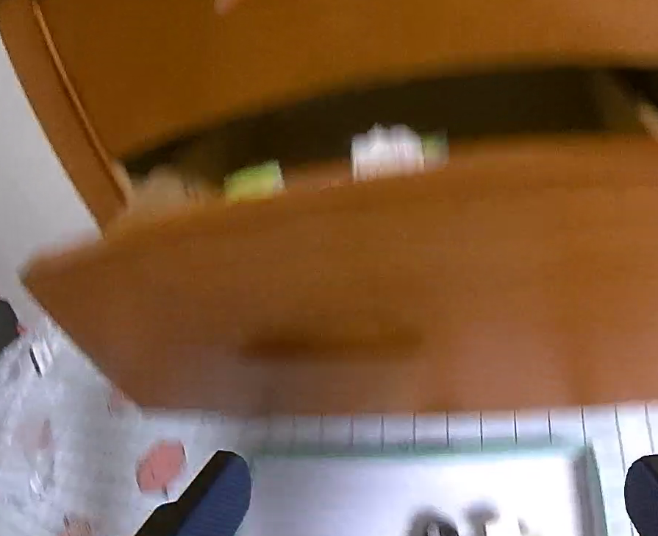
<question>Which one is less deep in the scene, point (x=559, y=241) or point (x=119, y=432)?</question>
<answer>Point (x=559, y=241)</answer>
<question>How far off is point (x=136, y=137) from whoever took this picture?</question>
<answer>28 centimeters</answer>
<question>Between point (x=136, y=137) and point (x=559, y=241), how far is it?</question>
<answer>27 centimeters</answer>
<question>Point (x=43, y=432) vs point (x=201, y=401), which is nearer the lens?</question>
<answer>Point (x=201, y=401)</answer>
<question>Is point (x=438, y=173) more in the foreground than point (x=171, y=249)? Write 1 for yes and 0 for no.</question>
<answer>1</answer>
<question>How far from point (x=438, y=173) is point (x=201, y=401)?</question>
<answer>22 centimeters</answer>
